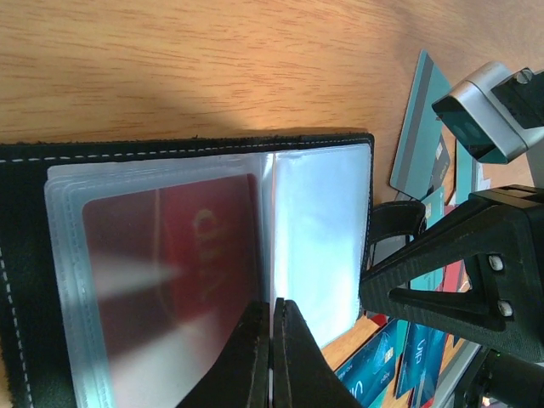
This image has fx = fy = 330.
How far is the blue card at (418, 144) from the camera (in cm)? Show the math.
Physical span: about 8.6 cm
Endpoints: (407, 194), (437, 66)
Apparent span = sqrt((437 - 407)^2 + (194 - 66)^2) = 131 px
Depth = focal length * physical span / apparent span = 330 * 8.6 / 131 = 21.7 cm
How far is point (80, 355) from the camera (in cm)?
8.3
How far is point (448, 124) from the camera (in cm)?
17.7
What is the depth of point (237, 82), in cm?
11.3
